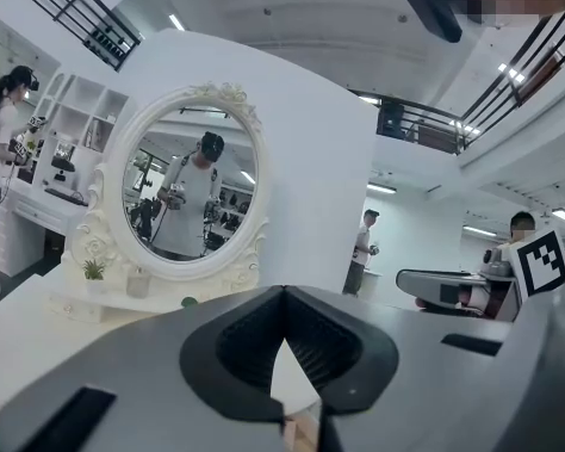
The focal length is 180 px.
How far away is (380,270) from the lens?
3.343 meters

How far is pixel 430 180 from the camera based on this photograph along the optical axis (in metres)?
2.571

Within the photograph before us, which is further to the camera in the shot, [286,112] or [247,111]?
[286,112]

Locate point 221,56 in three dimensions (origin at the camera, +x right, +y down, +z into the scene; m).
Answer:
(-0.581, -1.517, 1.162)

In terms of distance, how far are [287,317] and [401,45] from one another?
4377 mm

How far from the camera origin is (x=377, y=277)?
10.406 ft

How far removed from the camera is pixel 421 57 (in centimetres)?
196.3

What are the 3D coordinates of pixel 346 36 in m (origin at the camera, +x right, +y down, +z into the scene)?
(1.269, -3.648, 2.236)

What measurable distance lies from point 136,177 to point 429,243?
4.541 meters

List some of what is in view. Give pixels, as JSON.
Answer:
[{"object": "mirror", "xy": [191, 185]}]

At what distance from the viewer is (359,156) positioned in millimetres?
964

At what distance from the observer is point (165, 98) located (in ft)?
1.395

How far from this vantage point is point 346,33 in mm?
2179

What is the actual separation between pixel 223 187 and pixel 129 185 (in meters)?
0.326

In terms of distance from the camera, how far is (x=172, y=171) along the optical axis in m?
0.552

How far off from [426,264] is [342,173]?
362.3cm

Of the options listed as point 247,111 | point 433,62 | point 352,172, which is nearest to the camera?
point 247,111

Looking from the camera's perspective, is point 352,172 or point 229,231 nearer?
point 229,231
